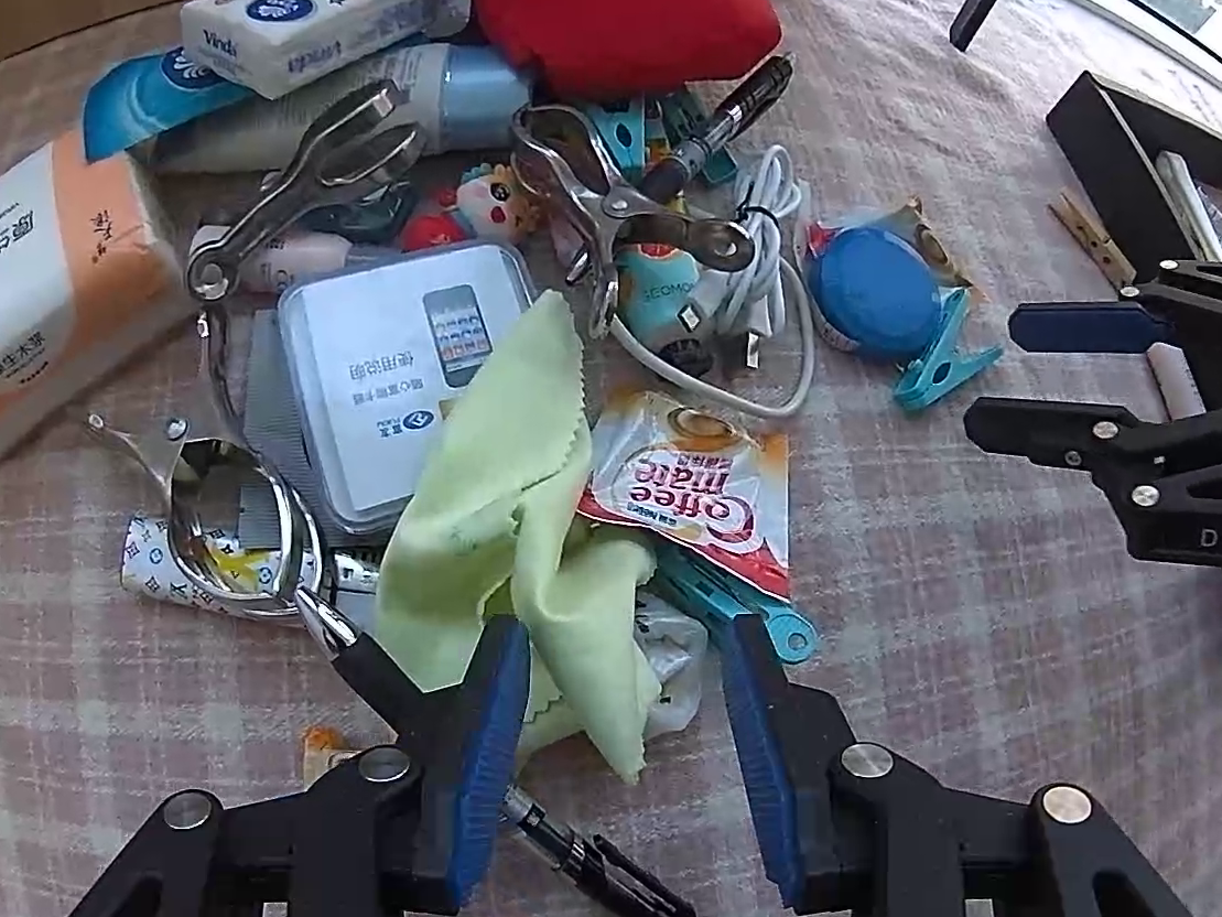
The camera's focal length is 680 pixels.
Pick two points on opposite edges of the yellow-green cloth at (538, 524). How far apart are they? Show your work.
Real span: about 5.8 cm
Edge pixels: (412, 497), (654, 550)
Span in pixels = sqrt((654 - 412)^2 + (550 - 497)^2) = 248 px
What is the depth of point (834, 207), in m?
0.246
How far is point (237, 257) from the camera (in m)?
0.169
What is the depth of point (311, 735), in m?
0.155
